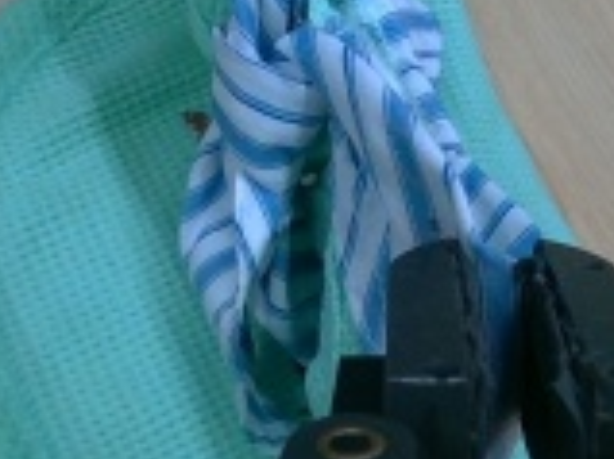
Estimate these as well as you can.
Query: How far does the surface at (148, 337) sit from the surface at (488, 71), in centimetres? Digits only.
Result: 10.7
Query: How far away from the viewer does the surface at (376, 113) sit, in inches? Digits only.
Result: 3.6
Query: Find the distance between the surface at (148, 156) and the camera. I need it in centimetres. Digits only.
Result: 18.7
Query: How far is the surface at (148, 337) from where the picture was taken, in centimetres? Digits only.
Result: 17.1
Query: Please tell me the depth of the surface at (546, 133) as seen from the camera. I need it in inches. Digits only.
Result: 8.1
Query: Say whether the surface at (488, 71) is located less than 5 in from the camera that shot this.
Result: no
